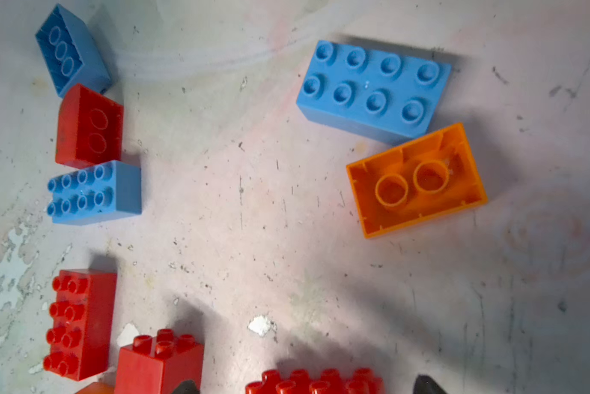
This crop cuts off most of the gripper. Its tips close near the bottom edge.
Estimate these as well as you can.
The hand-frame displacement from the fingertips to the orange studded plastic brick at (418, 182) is 5.3 centimeters to the right, 4.6 centimeters up and 6.2 centimeters forward.
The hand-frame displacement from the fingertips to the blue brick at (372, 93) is 3.2 centimeters to the right, 7.9 centimeters up and 7.7 centimeters forward.
